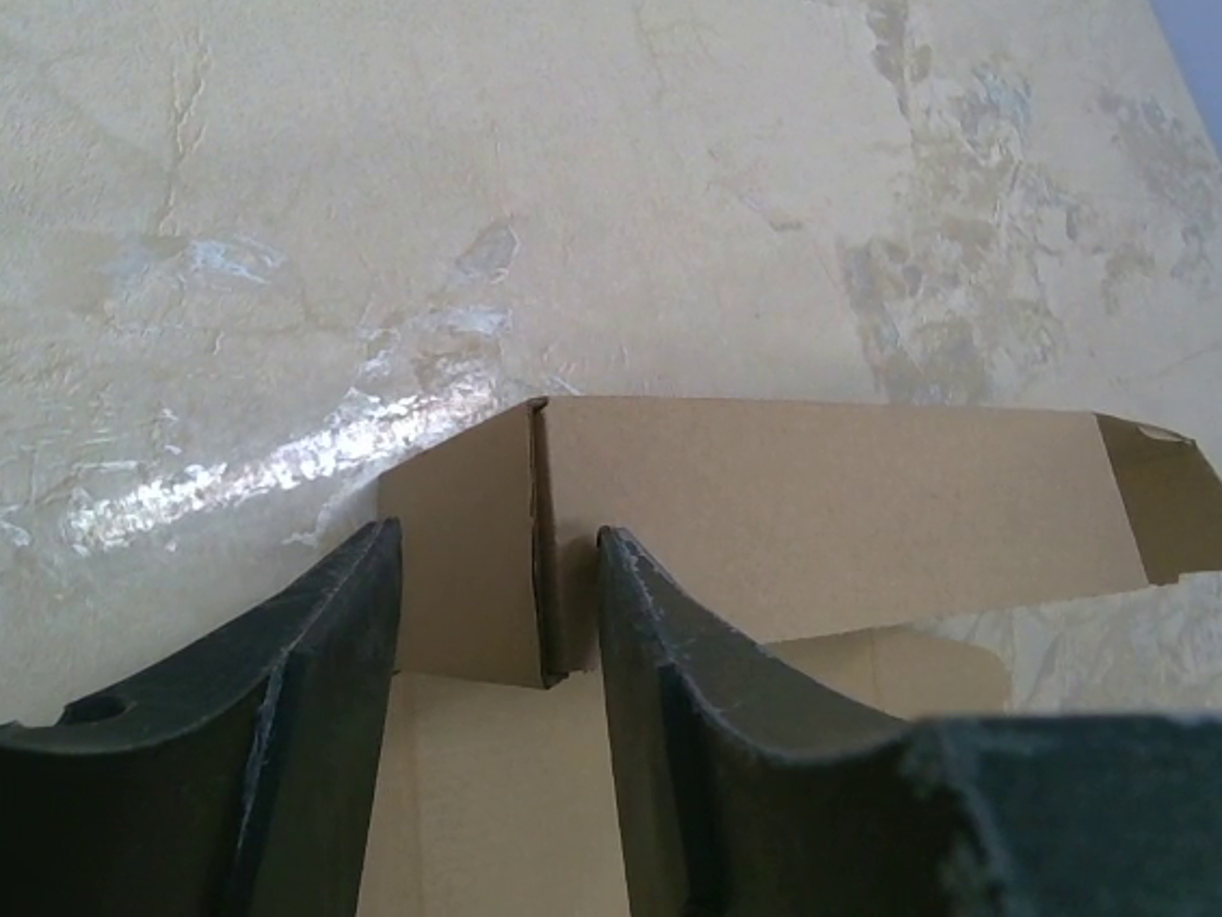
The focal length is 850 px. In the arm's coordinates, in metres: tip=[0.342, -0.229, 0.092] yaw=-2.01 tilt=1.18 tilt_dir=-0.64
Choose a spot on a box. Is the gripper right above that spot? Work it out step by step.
Box: at (825, 526)
Where the gripper would land: (485, 547)
Gap right in the image ~ 0.071 m
Gap up in the image ~ 0.007 m
Image right, in the arm's axes = (cos(yaw), sin(yaw)) = (cos(-2.01), sin(-2.01)) = (-0.425, -0.905)
Image up, in the arm's axes = (-sin(yaw), cos(yaw)) = (0.905, -0.425)
Move = gap right * image right + gap up * image up = 0.071 * (-0.425, -0.905) + 0.007 * (0.905, -0.425) = (-0.024, -0.067) m
Target = tip + move = (0.342, -0.229) + (-0.024, -0.067) = (0.318, -0.296) m
Distance to move = sqrt((-0.024)**2 + (-0.067)**2) = 0.071 m
Lined up (within 0.02 m)? 0.071 >= 0.02, so no
